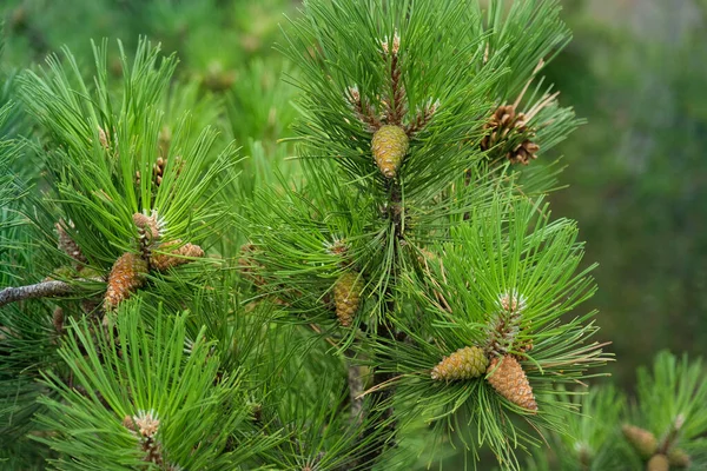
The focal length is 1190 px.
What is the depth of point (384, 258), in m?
1.049
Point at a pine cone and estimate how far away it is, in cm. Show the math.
Pixel: (510, 133)
Edges: (493, 114), (530, 158)
Apparent size = √((530 − 493)² + (158 − 114)²) = 57 px
Actual size ≈ 5.8 cm
Depth = focal length × actual size / apparent size = 1190 × 5.8 / 57 = 121.1 cm
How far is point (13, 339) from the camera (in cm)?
114.1
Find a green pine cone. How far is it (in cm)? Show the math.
Pixel: (461, 365)
Edges: (431, 375), (486, 357)
Apparent size = √((486 − 431)² + (375 − 357)²) = 58 px
Actual size ≈ 4.9 cm
Depth = focal length × actual size / apparent size = 1190 × 4.9 / 58 = 100.5 cm
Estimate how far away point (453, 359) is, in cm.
102.9
